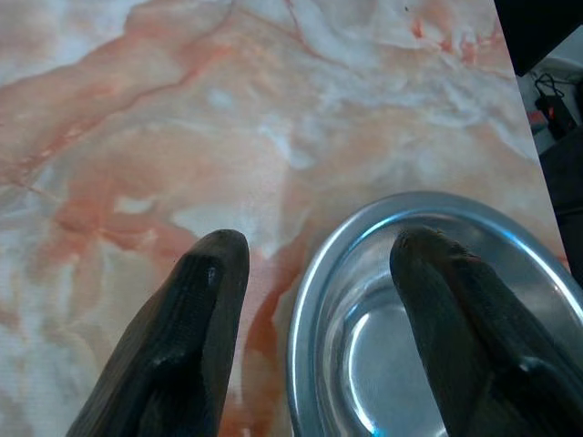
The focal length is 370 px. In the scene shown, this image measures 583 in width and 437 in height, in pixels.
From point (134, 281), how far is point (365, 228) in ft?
0.29

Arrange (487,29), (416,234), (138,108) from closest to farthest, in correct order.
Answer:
(416,234) < (138,108) < (487,29)

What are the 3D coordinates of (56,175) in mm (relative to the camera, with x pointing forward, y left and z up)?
(150, 98, 19)

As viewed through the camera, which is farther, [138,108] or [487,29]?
[487,29]

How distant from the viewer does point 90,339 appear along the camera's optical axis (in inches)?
5.07

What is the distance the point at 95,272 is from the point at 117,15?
0.14 meters

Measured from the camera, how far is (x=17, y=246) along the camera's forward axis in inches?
5.34

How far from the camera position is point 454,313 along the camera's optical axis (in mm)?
68

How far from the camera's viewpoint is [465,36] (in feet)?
0.90

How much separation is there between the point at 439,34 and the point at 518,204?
13.9cm

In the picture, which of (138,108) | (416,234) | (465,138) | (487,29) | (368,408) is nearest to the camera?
(416,234)

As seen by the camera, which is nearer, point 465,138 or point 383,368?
point 383,368

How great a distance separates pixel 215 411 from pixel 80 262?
0.10 meters

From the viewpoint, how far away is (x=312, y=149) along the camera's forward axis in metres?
0.19

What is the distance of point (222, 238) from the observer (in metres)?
0.10

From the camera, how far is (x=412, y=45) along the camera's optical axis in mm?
250

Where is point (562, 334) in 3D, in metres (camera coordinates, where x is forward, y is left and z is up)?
(0.143, -0.105, -0.044)

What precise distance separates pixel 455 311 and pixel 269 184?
0.12m

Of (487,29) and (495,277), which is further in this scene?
(487,29)

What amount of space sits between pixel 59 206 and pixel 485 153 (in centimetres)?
22.9

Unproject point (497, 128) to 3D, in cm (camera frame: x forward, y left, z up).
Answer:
(23.7, -13.3, 6.0)

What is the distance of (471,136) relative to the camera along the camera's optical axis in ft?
0.75

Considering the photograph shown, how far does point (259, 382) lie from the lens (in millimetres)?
135
